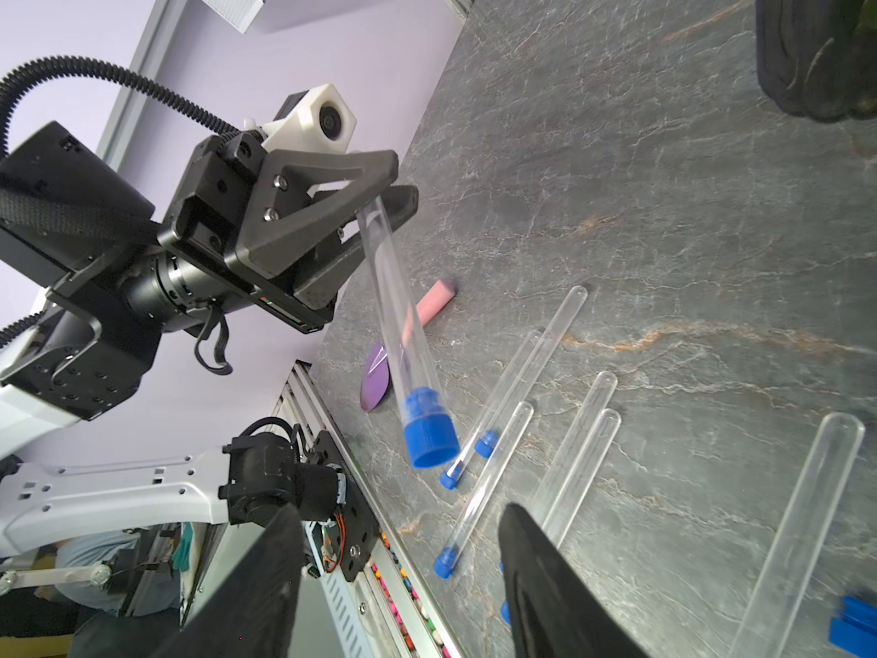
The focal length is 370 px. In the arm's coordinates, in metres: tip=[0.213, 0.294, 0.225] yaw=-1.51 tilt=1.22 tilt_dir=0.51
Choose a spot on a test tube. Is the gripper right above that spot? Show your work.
Test tube: pixel (785, 577)
Spot straight below the gripper: (686, 550)
Gap right in the image ≈ 0.038 m
Gap up in the image ≈ -0.011 m
Image right, in the arm's axes = (cos(yaw), sin(yaw)) = (cos(-1.51), sin(-1.51)) = (0.061, -0.998)
Image up, in the arm's axes = (-sin(yaw), cos(yaw)) = (0.998, 0.061)
Move = gap right × image right + gap up × image up = 0.038 × (0.061, -0.998) + (-0.011) × (0.998, 0.061) = (-0.009, -0.039) m
Target = tip + move = (0.213, 0.294) + (-0.009, -0.039) = (0.204, 0.255) m
Length of the move = √((-0.009)² + (-0.039)²) = 0.040 m
Lined up (within 0.02 m)? 0.040 ≥ 0.02, so no
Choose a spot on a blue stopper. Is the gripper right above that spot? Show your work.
Blue stopper: pixel (448, 558)
Spot straight below the gripper: (686, 550)
Gap right in the image ≈ -0.177 m
Gap up in the image ≈ -0.004 m
Image right, in the arm's axes = (cos(yaw), sin(yaw)) = (cos(-1.51), sin(-1.51)) = (0.061, -0.998)
Image up, in the arm's axes = (-sin(yaw), cos(yaw)) = (0.998, 0.061)
Move = gap right × image right + gap up × image up = -0.177 × (0.061, -0.998) + (-0.004) × (0.998, 0.061) = (-0.015, 0.176) m
Target = tip + move = (0.213, 0.294) + (-0.015, 0.176) = (0.198, 0.470) m
Length of the move = √((-0.015)² + 0.176²) = 0.177 m
Lined up (within 0.02 m)? 0.177 ≥ 0.02, so no
